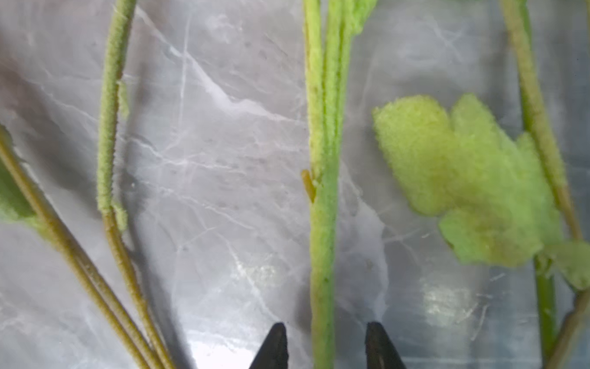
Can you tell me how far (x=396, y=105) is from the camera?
8.2 centimetres

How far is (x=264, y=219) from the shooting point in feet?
0.360

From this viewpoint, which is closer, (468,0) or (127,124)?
(468,0)

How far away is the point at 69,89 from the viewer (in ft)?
0.400

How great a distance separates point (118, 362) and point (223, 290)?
49 millimetres

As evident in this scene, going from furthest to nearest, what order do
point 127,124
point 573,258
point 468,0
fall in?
point 127,124 → point 468,0 → point 573,258

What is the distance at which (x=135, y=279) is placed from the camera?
0.385 feet

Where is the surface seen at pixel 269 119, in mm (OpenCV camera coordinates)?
(-9, -23, 108)

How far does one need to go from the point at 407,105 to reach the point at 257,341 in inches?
3.68

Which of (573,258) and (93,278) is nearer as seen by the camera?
(573,258)

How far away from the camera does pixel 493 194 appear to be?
70 mm

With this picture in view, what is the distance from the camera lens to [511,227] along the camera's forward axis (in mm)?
68

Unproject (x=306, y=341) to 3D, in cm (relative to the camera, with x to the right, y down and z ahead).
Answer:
(0.5, 5.3, 10.9)

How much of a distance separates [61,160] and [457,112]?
142 mm

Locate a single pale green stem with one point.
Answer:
(324, 234)

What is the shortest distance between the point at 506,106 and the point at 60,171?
167mm

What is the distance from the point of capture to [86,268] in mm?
111

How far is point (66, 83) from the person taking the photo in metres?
0.122
